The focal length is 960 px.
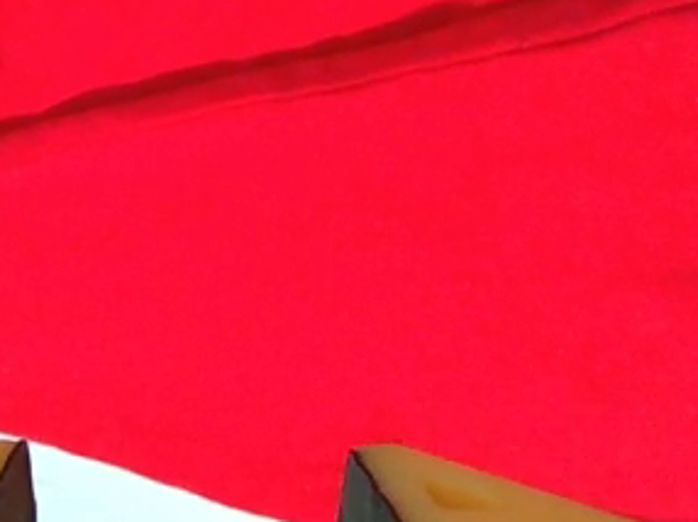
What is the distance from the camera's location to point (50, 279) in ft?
1.033

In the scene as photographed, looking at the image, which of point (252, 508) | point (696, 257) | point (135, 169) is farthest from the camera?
point (252, 508)

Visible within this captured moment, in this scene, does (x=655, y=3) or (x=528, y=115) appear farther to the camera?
(x=528, y=115)

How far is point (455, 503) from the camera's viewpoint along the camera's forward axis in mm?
82

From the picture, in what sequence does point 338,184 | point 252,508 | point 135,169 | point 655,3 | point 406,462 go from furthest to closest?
point 252,508 → point 135,169 → point 338,184 → point 655,3 → point 406,462

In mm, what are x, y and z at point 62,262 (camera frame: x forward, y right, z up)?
(305, -93, -1)

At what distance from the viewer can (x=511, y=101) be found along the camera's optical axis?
0.187 m

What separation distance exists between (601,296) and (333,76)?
7.0 cm

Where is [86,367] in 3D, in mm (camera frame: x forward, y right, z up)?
(331, -91, -37)

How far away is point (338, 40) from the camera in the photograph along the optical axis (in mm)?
202

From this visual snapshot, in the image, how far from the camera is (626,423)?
217 millimetres

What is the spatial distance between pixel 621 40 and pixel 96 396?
0.233m

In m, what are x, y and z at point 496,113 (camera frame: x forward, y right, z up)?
(0.191, 0.028, 0.029)

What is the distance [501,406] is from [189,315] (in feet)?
0.314

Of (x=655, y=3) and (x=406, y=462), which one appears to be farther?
(x=655, y=3)

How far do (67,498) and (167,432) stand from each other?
0.110m

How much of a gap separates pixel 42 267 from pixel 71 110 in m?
0.072

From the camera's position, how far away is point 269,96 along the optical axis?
0.717 feet

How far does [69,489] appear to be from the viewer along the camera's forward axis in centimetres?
40.0

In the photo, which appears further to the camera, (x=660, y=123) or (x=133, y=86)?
(x=133, y=86)

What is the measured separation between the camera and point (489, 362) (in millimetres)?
228

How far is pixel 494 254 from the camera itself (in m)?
0.212

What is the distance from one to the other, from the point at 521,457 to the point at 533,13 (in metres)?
0.108
